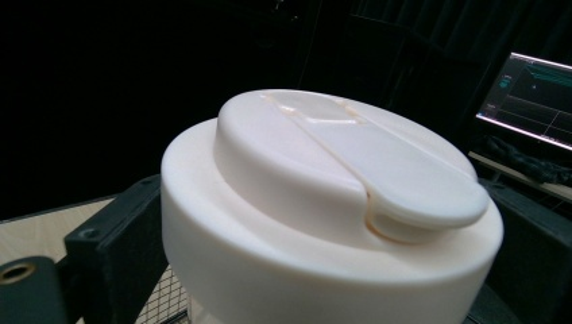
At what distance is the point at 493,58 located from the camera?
1367 millimetres

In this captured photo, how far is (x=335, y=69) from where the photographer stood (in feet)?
5.182

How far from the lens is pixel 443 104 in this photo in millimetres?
1452

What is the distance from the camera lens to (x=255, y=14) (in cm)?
118.3

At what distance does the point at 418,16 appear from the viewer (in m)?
1.757

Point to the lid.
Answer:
(324,196)

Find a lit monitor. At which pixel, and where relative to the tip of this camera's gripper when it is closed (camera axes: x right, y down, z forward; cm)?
(533, 101), offset (122.8, -30.6, 134.0)

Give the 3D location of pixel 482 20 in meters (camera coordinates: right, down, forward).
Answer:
(1.042, -0.747, 1.541)

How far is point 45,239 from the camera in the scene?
15.98 inches

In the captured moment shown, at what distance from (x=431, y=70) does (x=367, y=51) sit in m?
0.417

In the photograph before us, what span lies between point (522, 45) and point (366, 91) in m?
0.799

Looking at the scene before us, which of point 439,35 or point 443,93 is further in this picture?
point 439,35

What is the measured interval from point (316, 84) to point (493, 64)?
0.838 meters

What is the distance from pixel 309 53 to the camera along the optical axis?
4.823 ft

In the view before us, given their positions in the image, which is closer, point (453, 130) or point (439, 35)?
point (453, 130)

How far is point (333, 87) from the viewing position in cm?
161.4

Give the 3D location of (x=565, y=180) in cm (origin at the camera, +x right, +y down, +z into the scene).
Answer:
(112.2, 7.3, 116.7)

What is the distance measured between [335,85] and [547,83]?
1.014m
